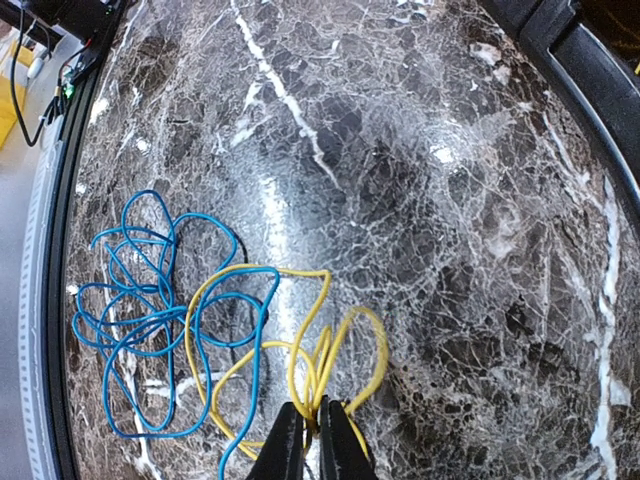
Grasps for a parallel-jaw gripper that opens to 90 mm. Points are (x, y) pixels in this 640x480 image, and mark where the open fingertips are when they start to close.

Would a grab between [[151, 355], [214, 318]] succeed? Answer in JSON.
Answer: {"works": false, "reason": "too_narrow"}

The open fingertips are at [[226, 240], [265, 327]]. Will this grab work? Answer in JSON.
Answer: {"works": false, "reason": "slips"}

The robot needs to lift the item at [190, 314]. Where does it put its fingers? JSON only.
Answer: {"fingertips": [[134, 362], [242, 282]]}

